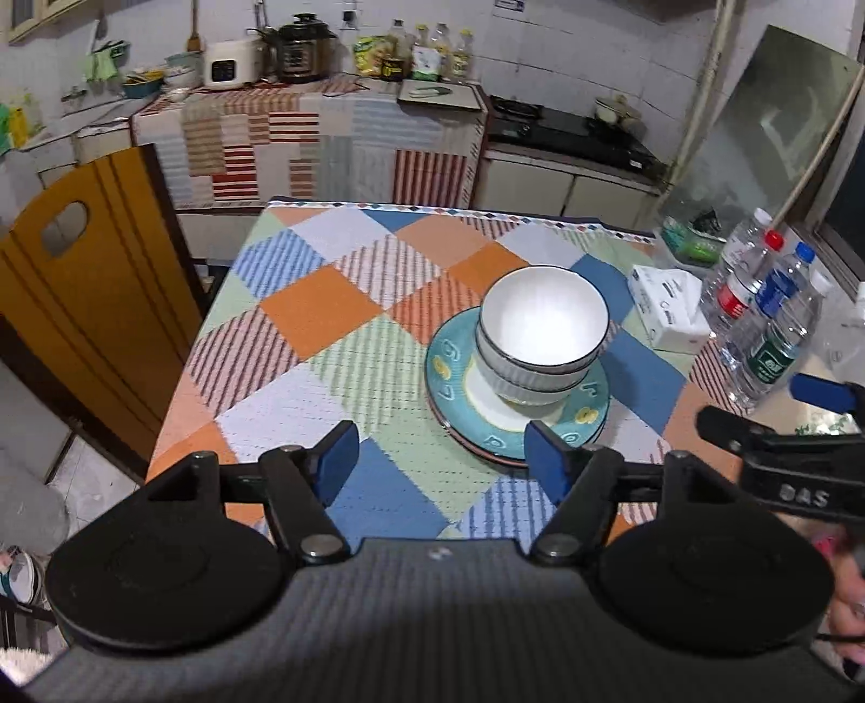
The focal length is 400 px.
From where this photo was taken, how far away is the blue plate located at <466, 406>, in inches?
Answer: 15.7 in
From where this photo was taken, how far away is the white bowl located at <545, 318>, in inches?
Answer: 13.7 in
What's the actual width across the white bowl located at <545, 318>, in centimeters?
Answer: 11.3 cm
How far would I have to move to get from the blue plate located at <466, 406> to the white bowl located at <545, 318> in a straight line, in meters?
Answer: 0.119 m
